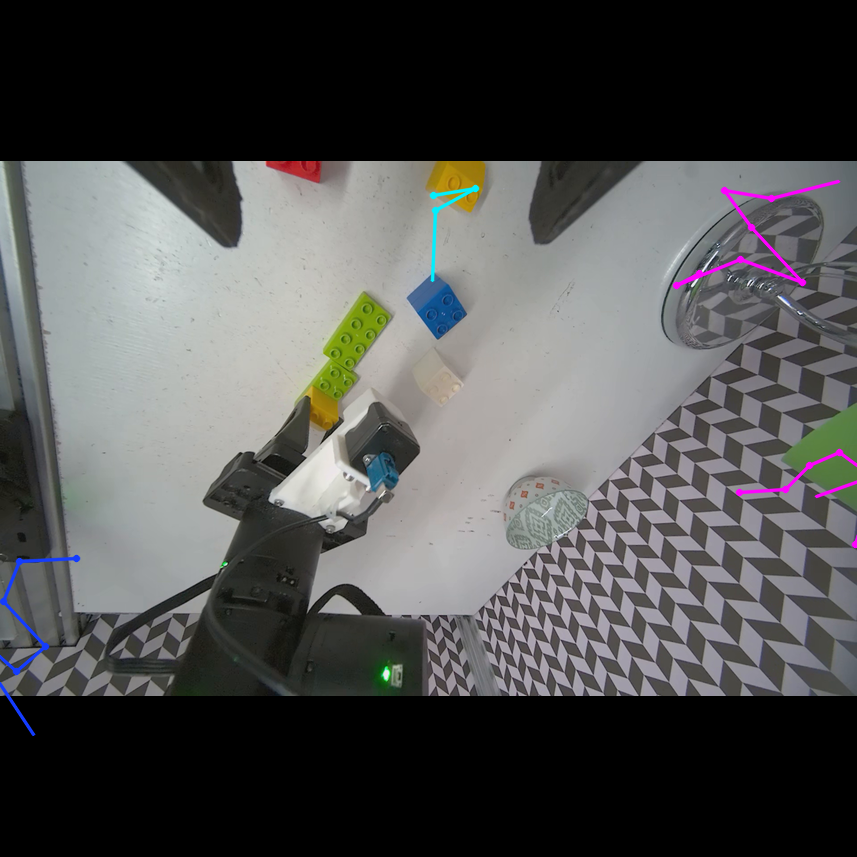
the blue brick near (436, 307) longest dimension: 1.7 in
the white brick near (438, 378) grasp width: 1.3 in
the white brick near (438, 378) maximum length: 1.8 in
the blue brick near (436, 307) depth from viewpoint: 9.4 in
